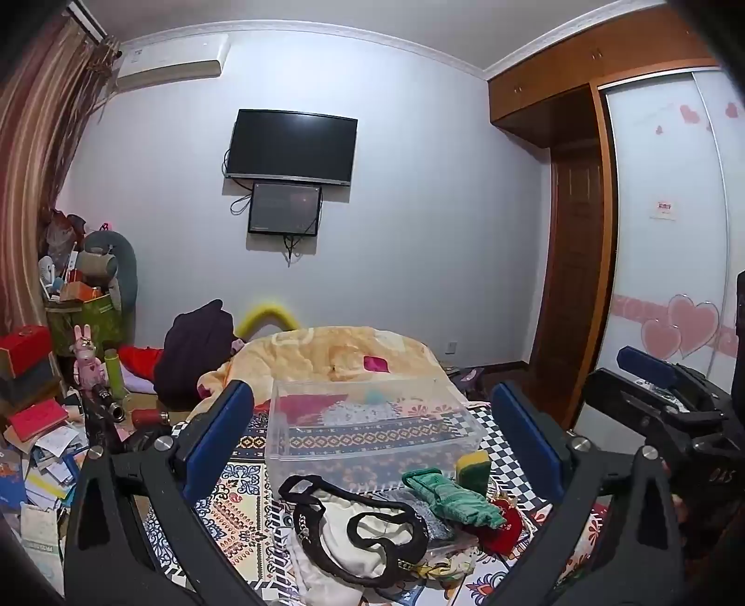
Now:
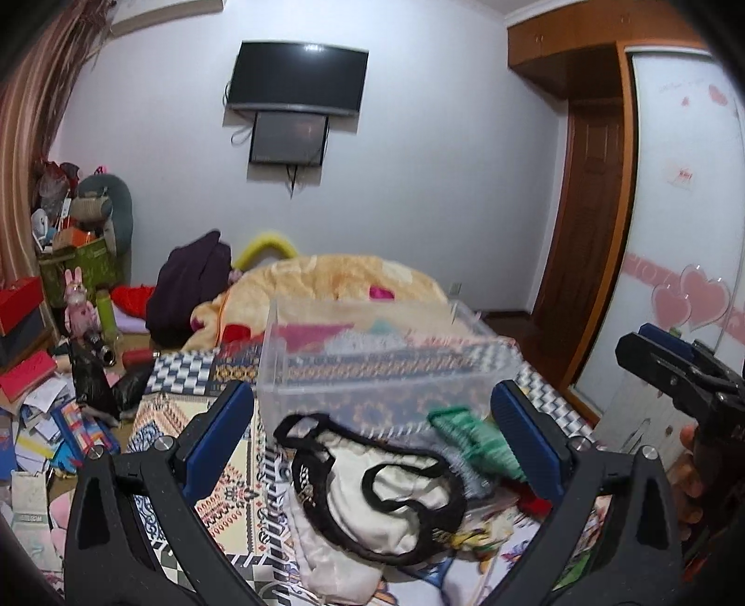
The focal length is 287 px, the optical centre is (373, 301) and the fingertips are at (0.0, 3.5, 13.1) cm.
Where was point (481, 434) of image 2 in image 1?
[443, 491]
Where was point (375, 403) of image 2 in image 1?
[362, 467]
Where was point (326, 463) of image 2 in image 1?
[319, 512]
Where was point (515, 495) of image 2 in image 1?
[475, 537]
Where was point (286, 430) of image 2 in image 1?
[288, 488]
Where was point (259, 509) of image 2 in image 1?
[267, 547]
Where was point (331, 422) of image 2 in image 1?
[325, 482]
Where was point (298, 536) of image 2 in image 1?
[298, 566]
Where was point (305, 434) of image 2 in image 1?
[303, 491]
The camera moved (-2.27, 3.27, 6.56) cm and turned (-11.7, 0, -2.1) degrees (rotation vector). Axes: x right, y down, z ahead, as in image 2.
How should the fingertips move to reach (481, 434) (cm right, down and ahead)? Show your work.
In image 1: (443, 491)
Lens distortion: significant, but it mostly cancels in the depth
Without the rotation = (443, 491) rotated by (11.7, 0, 2.1) degrees = (431, 418)
Disparity in x = 431 - 481 = -50 px
Pixels from centre = 431 - 373 = 58 px
Depth = (focal length * move right - pixels from centre * move ahead) / disparity = (287 * (-2.27) - 58 * 6.56) / (-50) = (-651.49 - 380.48) / (-50) = -1031.97 / (-50) = 20.6 cm
Right of the camera ≈ 8.9 cm
Down from the camera ≈ 11.0 cm
From the fingertips = (right, down, depth) - fingertips = (8.9, 11.0, 20.6) - (0.0, 3.5, 13.1) = (8.9, 7.5, 7.5) cm
Is that point where the fingertips would close? no
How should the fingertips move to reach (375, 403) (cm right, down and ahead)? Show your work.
In image 1: (362, 467)
Lens distortion: too large to triangulate
Depth ≈ 23.2 cm
Right of the camera ≈ 0.1 cm
Down from the camera ≈ 8.7 cm
From the fingertips = (right, down, depth) - fingertips = (0.1, 8.7, 23.2) - (0.0, 3.5, 13.1) = (0.1, 5.2, 10.1) cm
Is that point where the fingertips would close? no
